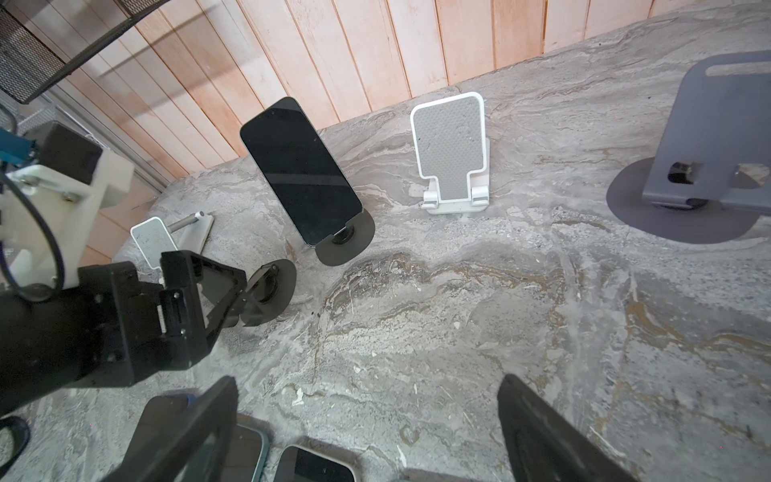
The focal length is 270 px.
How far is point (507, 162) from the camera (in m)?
0.303
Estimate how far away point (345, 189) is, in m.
0.279
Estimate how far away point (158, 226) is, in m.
0.407
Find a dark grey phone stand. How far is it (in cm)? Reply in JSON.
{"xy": [341, 246], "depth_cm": 33.2}
